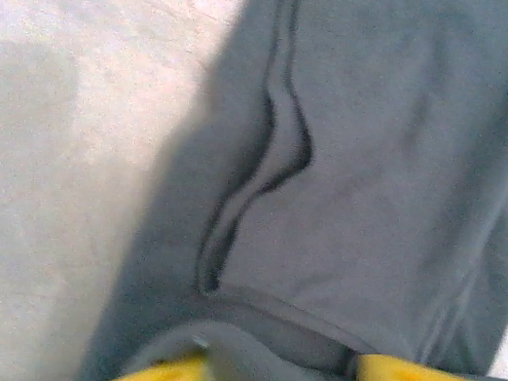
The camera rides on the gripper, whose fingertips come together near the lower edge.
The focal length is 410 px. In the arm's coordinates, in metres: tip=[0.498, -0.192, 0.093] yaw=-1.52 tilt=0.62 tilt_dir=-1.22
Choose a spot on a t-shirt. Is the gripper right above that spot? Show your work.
T-shirt: at (392, 161)
Spot straight below the gripper: (286, 376)
Gap right in the image ≈ 0.102 m
Gap up in the image ≈ 0.035 m
Image right, in the arm's axes = (cos(yaw), sin(yaw)) = (cos(-1.52), sin(-1.52)) = (0.051, -0.999)
Image up, in the arm's axes = (-sin(yaw), cos(yaw)) = (0.999, 0.051)
Move = gap right * image right + gap up * image up = 0.102 * (0.051, -0.999) + 0.035 * (0.999, 0.051) = (0.040, -0.100) m
New position = tip + move = (0.498, -0.192) + (0.040, -0.100) = (0.538, -0.292) m
Length of the move = sqrt(0.040^2 + (-0.100)^2) = 0.108 m
Lined up (within 0.02 m)? 0.108 >= 0.02, so no
